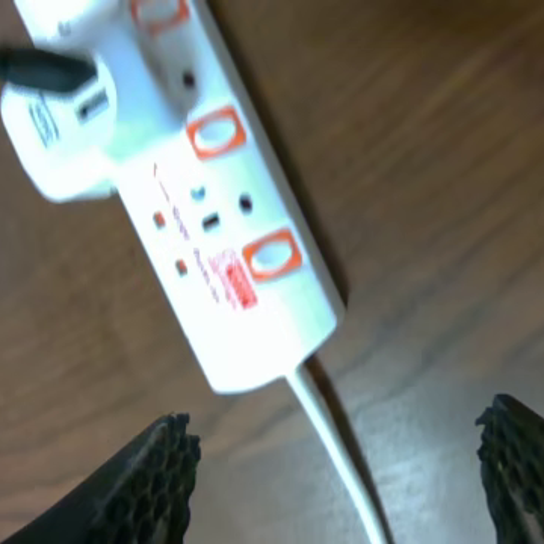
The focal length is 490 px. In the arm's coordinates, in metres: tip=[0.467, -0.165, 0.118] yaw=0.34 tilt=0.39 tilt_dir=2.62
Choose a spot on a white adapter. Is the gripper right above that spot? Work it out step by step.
White adapter: at (154, 136)
Going straight down, the gripper lands at: (395, 313)
Offset right in the picture ≈ -0.083 m
Offset up in the picture ≈ 0.072 m
Picture right, in the arm's axes = (cos(yaw), sin(yaw)) = (cos(0.34), sin(0.34)) = (0.943, 0.333)
Picture up, in the arm's axes = (-sin(yaw), cos(yaw)) = (-0.333, 0.943)
Move = offset right * picture right + offset up * picture up = -0.083 * (0.943, 0.333) + 0.072 * (-0.333, 0.943) = (-0.102, 0.040) m
Target = tip + move = (0.467, -0.165) + (-0.102, 0.040) = (0.365, -0.125) m
Length of the move = sqrt((-0.102)^2 + 0.040^2) = 0.110 m
Lined up (within 0.02 m)? 0.110 >= 0.02, so no
